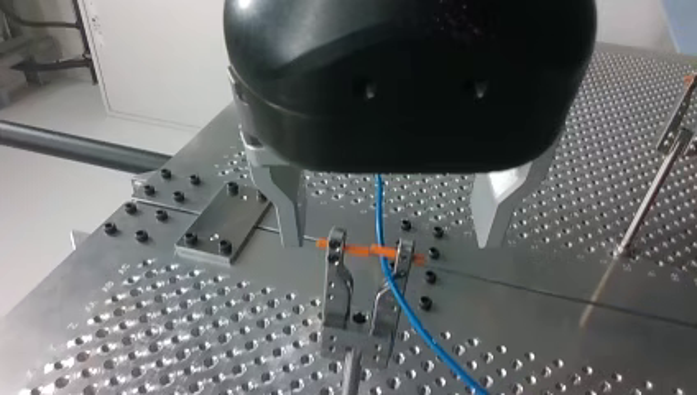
> How much extra depth does pixel (314, 249) have over the clip located at (337, 290)?
Roughly 0.228 m.
> distance camera pixel (559, 150)
Roughly 0.600 m.
> Which of these two is further from the camera: pixel (497, 315), pixel (597, 114)?
Pixel (597, 114).
